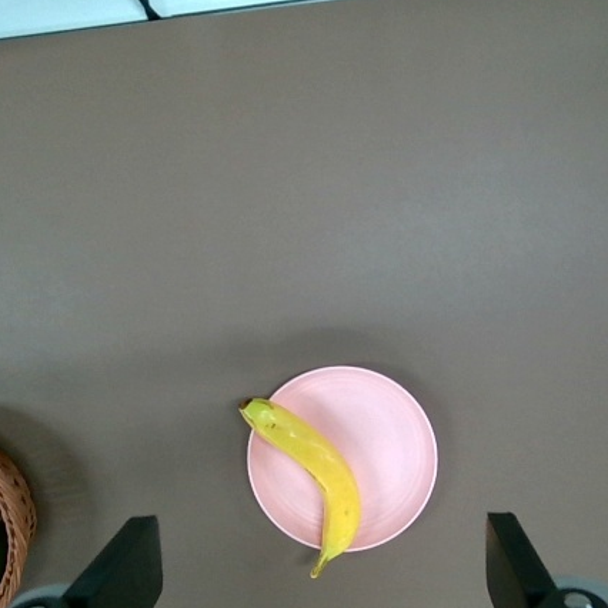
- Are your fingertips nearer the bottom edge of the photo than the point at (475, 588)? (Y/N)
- N
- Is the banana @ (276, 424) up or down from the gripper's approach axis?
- down
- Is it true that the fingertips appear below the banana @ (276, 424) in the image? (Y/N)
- Y
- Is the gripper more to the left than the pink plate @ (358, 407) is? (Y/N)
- Y
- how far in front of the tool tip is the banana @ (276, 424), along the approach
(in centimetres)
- 37.9 centimeters
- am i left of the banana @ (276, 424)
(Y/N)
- N
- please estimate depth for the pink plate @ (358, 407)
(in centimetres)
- 58.9 centimeters
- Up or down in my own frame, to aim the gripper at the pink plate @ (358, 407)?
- down
